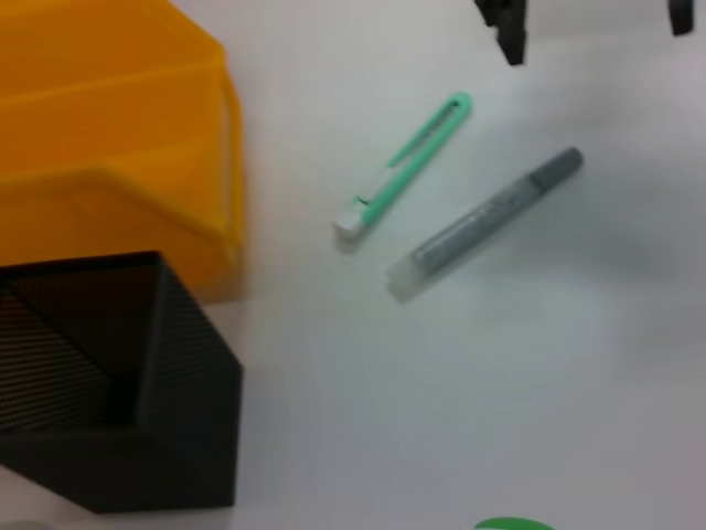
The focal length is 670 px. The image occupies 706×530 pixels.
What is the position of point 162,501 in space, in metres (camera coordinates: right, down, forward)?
(-0.082, 0.105, 0.304)

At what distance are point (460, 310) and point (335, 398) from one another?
0.259 ft

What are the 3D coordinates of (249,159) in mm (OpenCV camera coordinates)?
(-62, -70, 432)

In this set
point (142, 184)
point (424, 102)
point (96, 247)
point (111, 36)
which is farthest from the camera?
point (424, 102)

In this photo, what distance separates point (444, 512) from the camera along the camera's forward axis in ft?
0.980

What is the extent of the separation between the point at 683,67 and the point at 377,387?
0.901 ft

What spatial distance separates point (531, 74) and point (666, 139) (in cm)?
9.3

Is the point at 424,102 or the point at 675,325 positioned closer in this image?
the point at 675,325

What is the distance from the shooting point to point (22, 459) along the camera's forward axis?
0.821ft

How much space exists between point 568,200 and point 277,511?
22.5 cm

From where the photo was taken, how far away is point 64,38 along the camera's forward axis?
1.223 ft

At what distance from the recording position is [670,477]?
0.292m

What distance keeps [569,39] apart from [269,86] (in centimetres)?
20.1

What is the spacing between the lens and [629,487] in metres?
0.292

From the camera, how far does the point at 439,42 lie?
461 mm

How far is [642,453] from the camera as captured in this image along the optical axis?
299 mm

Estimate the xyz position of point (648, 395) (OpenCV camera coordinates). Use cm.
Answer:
(13.9, 5.9, 31.2)

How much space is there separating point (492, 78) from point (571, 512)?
26.8 cm

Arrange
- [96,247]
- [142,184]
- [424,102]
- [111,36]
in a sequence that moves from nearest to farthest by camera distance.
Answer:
[142,184], [96,247], [111,36], [424,102]

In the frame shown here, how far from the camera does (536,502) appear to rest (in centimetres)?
29.5

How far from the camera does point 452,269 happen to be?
1.194 ft

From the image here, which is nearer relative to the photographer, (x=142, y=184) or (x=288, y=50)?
(x=142, y=184)

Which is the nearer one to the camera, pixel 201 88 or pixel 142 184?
pixel 142 184
